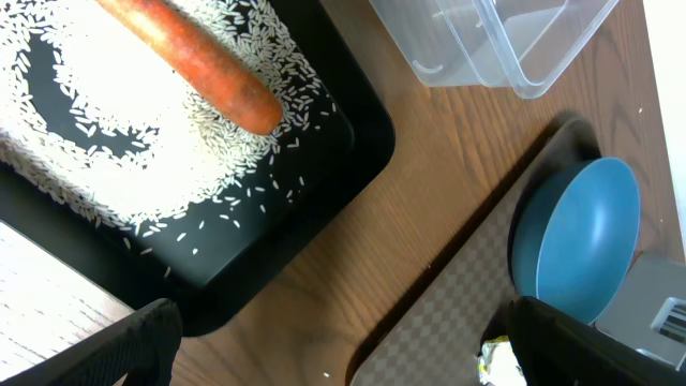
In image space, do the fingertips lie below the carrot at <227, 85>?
Yes
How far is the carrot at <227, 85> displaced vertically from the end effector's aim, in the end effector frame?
42 mm up
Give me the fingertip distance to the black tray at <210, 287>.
~164 mm
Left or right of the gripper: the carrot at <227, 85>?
Left
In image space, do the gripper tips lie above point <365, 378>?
Yes
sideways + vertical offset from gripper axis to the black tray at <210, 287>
89 mm left; 85 mm down
